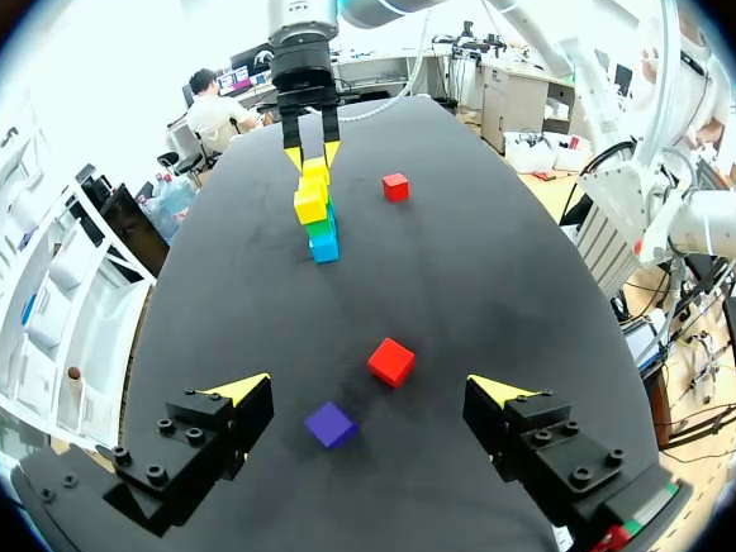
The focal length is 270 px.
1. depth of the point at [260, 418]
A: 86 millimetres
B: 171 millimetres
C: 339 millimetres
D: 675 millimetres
A
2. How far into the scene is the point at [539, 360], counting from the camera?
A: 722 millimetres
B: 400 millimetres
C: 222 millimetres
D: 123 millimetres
C
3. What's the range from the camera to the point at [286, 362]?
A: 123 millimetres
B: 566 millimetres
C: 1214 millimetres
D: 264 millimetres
D
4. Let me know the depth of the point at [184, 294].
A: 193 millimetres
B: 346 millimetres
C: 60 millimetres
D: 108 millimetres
B
